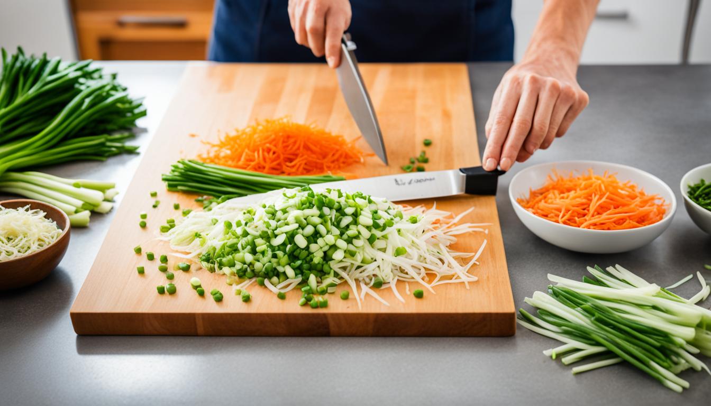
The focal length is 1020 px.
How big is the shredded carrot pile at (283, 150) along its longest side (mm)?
184
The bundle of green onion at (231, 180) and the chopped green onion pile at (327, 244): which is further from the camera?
bundle of green onion
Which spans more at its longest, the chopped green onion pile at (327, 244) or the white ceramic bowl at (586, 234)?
chopped green onion pile
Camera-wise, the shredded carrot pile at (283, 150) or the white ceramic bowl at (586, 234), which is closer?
white ceramic bowl
